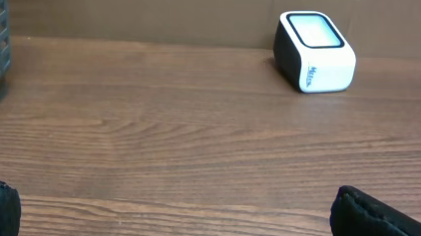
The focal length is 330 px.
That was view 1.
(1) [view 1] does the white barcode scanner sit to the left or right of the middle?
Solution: right
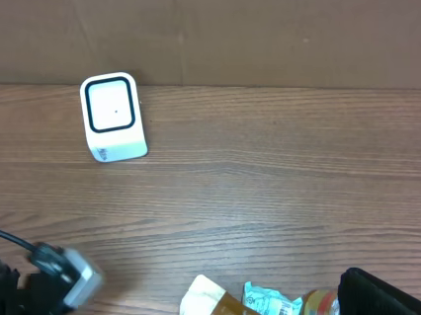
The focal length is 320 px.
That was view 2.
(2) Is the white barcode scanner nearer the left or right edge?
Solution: left
